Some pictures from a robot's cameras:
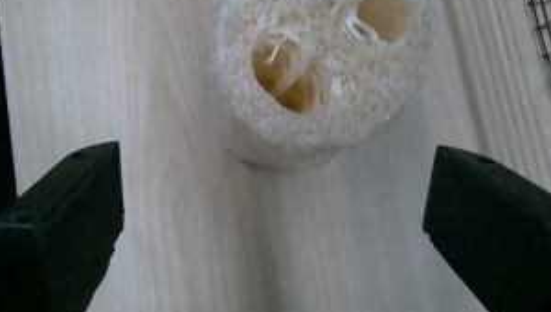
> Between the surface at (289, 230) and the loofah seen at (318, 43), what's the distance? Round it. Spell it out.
Ten centimetres.
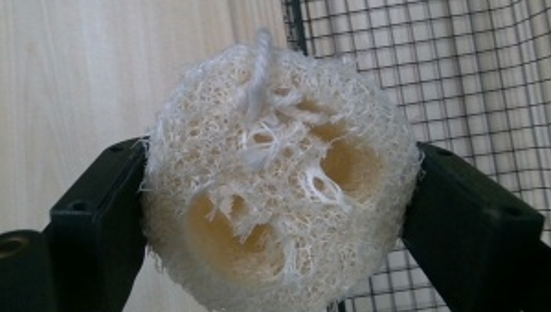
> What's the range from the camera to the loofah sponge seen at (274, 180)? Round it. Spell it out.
Seven centimetres.
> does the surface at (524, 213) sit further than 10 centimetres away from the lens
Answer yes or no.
No.
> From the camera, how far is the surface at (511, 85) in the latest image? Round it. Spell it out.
Twenty-seven centimetres.
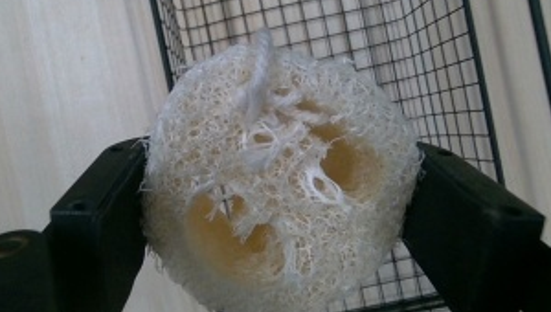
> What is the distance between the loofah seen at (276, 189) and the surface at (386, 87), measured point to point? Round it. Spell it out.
Twenty-two centimetres.
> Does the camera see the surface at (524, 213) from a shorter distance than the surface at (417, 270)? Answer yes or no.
Yes.
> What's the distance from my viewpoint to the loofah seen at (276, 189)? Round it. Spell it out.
Seven centimetres.
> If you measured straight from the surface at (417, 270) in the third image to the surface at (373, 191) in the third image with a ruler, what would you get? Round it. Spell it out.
Twenty-three centimetres.
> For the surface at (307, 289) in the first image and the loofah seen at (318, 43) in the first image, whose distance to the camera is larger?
The surface at (307, 289) in the first image.
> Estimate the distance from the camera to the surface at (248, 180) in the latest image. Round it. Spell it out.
Seven centimetres.
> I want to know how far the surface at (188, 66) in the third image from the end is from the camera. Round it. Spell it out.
Eighteen centimetres.
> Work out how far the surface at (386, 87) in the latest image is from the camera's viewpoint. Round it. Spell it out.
Twenty-seven centimetres.
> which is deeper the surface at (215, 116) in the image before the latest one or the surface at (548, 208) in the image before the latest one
The surface at (548, 208) in the image before the latest one.
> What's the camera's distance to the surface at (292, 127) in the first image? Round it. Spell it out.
Ten centimetres.
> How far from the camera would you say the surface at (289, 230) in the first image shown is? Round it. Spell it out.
Eighteen centimetres.
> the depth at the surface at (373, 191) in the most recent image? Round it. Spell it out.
Seven centimetres.
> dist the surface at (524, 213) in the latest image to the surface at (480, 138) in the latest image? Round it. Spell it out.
Twenty-three centimetres.
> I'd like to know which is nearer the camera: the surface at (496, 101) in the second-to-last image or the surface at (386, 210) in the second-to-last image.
The surface at (386, 210) in the second-to-last image.
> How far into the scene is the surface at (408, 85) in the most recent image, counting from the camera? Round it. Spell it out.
Twenty-seven centimetres.
